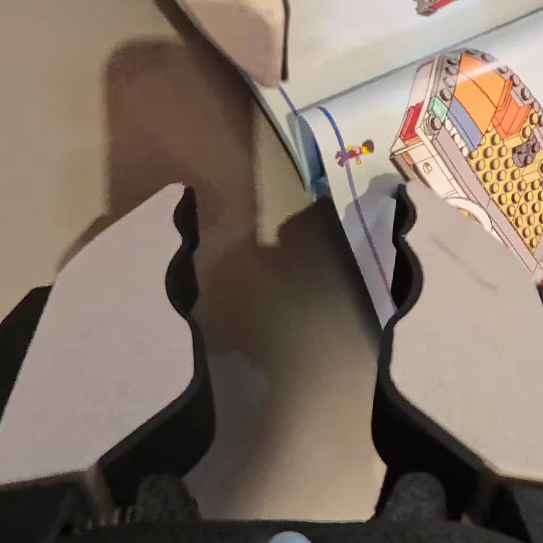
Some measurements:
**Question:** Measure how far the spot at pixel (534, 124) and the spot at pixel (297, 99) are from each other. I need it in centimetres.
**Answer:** 7.4 centimetres

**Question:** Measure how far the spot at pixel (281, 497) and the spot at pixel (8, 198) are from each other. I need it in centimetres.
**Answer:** 13.1 centimetres

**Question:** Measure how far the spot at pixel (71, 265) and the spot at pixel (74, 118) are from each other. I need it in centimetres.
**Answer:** 8.0 centimetres

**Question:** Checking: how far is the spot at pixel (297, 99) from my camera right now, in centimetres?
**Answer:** 15.3 centimetres

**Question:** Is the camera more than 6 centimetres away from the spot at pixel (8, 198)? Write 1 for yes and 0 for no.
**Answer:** 1

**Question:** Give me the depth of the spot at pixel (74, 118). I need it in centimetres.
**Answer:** 15.9 centimetres

